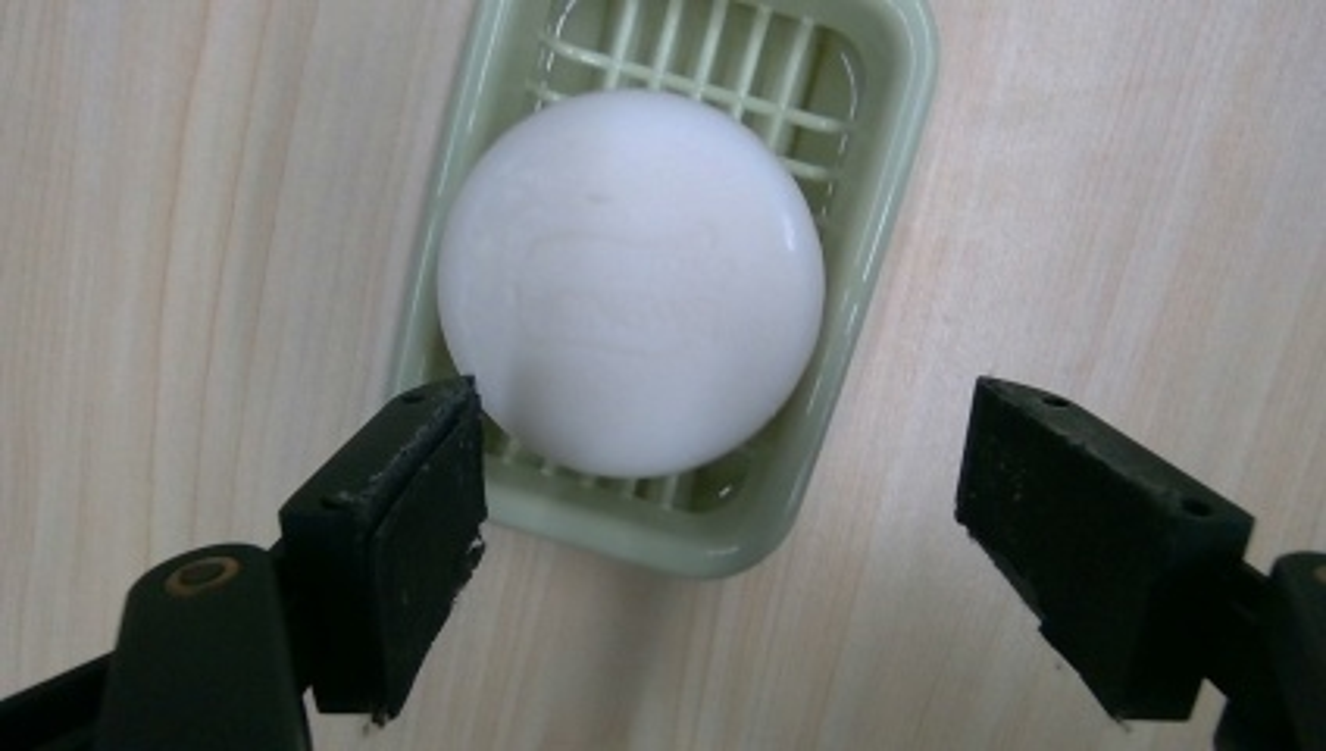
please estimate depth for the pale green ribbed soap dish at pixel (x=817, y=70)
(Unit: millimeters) 144 millimeters or so.
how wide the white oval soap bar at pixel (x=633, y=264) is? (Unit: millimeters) That'd be about 63 millimeters.
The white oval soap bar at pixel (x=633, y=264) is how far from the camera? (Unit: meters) Depth: 0.11 meters.
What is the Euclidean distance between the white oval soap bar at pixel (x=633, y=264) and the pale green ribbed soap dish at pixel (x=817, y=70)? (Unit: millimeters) Around 71 millimeters.
